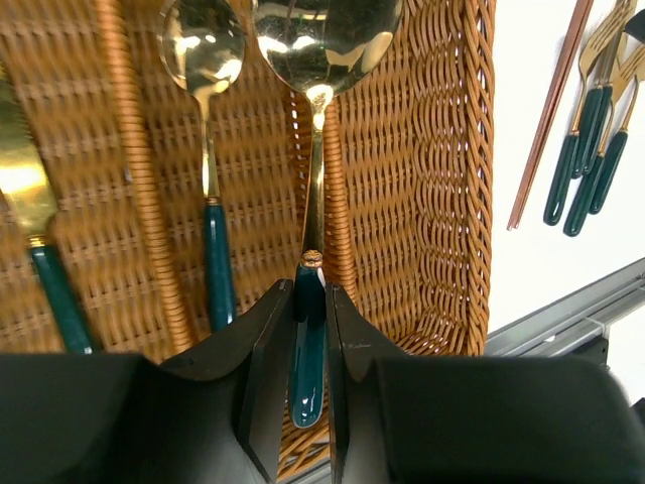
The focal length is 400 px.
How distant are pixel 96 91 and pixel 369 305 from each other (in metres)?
0.208

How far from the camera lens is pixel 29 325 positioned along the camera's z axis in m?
0.191

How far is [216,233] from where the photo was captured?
0.215 metres

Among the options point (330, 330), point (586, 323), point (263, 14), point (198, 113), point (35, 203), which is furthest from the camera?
point (586, 323)

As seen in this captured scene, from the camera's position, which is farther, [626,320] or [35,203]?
[626,320]

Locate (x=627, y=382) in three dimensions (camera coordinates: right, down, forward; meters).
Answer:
(0.411, 0.185, 0.527)

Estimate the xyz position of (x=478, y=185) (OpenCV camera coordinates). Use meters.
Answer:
(0.094, -0.036, 0.237)

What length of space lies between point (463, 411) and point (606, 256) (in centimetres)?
51.7

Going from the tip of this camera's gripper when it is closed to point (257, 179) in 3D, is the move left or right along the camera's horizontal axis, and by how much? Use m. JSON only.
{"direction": "left", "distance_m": 0.031}

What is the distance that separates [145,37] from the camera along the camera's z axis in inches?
7.36

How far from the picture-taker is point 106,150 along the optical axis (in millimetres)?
189

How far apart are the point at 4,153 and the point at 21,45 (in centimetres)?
4.6

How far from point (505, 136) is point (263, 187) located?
0.705 ft

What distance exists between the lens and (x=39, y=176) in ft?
0.580

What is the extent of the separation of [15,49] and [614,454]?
0.745 feet

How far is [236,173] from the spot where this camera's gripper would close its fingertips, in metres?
0.101

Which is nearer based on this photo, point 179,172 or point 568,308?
point 179,172

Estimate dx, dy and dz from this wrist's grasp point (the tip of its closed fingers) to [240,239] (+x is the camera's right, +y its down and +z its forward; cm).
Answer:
(-4.2, -2.0, 8.2)

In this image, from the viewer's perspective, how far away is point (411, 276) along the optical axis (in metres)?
0.298

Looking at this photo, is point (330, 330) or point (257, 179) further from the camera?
point (257, 179)

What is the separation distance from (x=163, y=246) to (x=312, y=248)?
0.221ft

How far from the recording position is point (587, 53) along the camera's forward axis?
1.130 ft

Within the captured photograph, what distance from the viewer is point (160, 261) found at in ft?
0.538

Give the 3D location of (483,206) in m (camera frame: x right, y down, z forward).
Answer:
(0.099, -0.024, 0.243)

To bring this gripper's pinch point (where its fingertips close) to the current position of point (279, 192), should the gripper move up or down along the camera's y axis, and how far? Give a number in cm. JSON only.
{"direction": "up", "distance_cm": 4.8}

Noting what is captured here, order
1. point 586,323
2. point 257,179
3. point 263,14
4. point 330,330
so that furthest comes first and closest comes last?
point 586,323 → point 257,179 → point 263,14 → point 330,330

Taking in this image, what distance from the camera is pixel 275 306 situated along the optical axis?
0.114 metres
